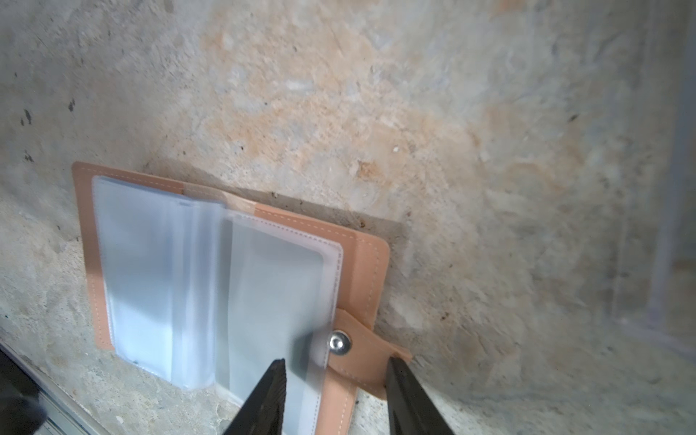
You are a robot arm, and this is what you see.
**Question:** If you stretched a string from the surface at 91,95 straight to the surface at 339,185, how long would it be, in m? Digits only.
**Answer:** 0.151

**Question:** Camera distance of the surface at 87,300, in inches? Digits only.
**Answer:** 7.0

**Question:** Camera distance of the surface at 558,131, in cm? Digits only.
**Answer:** 7.3

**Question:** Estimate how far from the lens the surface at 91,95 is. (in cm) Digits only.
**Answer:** 13.5

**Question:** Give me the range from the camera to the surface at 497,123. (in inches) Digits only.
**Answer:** 3.1

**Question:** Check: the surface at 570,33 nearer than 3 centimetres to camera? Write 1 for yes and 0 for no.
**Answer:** 0

